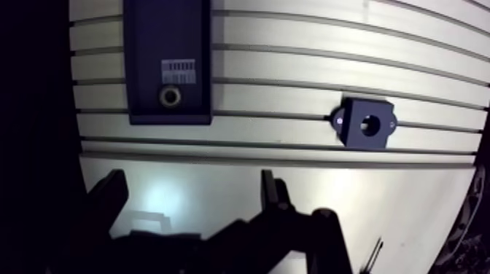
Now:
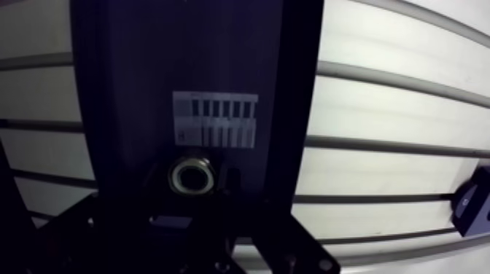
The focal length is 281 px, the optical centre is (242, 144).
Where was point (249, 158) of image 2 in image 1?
[194, 88]
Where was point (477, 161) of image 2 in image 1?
[341, 93]
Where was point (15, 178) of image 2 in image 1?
[77, 114]
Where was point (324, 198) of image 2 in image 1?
[237, 114]
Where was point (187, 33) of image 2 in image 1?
[167, 37]
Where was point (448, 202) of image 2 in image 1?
[329, 122]
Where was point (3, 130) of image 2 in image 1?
[76, 86]
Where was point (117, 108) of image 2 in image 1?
[138, 69]
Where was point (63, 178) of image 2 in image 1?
[106, 111]
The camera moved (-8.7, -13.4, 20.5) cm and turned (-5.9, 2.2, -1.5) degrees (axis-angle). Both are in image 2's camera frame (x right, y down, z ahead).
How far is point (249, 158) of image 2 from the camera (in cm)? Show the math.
Same point in image 1: (194, 88)
Lens distortion: small
With the camera's turn undone = (194, 88) rotated by (5.9, -2.2, 1.5) degrees = (183, 55)
Shift in y = 55 - 158 = -103 px
Pixels from centre = 55 - 144 = -89 px
Depth = (focal length * move down - pixels from centre * move ahead) / shift = (281 * (-13.4) - (-89) * 20.5) / (-103) = (-3765.4 - (-1824.5)) / (-103) = -1940.9 / (-103) = 18.8 cm
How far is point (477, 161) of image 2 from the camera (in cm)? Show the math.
Same point in image 1: (341, 93)
Lens distortion: too large to triangulate
Depth: about 19.8 cm
